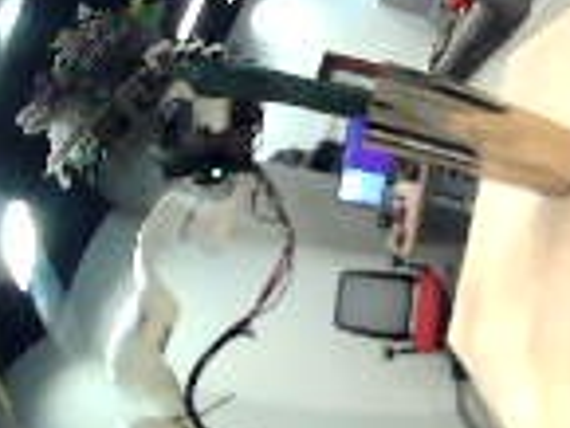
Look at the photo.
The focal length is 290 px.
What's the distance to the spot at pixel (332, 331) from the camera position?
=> 2.22 metres.
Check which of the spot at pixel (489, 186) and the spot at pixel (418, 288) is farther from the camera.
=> The spot at pixel (418, 288).
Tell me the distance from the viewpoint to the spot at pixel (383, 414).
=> 1.75 metres.
